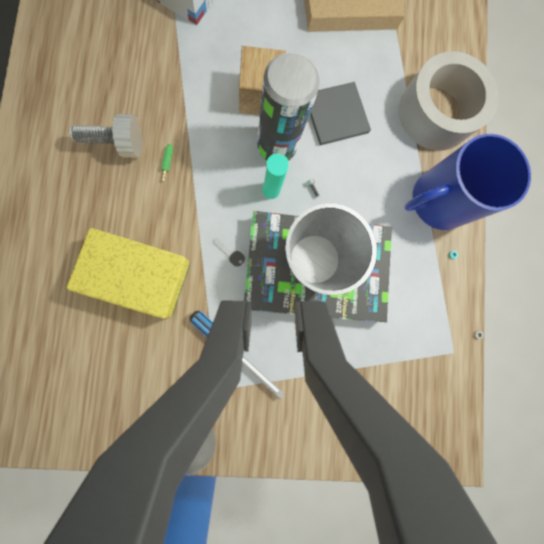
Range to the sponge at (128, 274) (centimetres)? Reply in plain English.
Looks like 36.6 centimeters.
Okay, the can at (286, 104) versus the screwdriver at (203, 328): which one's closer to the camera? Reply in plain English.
Looks like the can.
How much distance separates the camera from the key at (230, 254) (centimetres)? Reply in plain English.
Close to 41.6 centimeters.
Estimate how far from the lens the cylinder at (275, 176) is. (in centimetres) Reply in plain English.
Approximately 35.5 centimeters.
